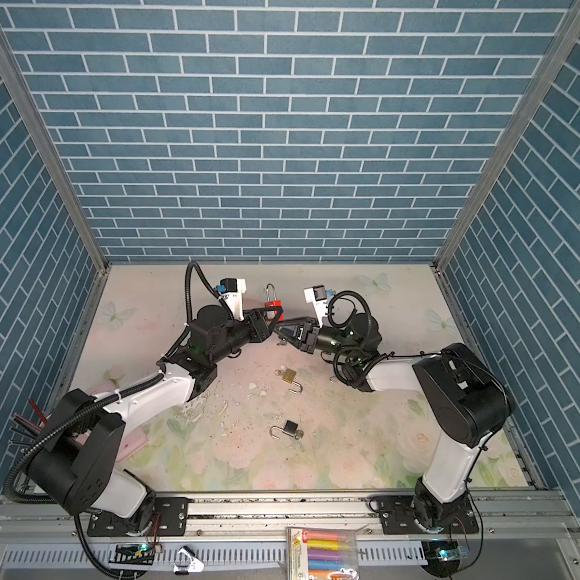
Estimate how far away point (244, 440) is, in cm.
86.0
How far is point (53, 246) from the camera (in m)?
0.988
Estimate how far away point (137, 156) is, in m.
0.971
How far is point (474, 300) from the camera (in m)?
1.101
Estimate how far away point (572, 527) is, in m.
0.749
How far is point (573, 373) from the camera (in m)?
0.751
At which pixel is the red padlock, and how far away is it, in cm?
(275, 304), 79.4 cm
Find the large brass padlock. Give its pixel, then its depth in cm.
(289, 374), 96.1 cm
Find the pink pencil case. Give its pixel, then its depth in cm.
(137, 438), 82.9 cm
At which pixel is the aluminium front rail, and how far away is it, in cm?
(549, 515), 77.2 cm
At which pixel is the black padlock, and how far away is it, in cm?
(292, 428), 86.8 cm
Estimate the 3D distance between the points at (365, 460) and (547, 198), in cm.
73.5
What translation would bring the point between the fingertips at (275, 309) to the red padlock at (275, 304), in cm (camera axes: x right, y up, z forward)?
-0.1, 1.2, -2.2
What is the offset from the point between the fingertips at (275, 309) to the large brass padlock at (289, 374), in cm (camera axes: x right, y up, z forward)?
4.5, -18.1, 14.5
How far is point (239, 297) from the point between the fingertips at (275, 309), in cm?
10.9
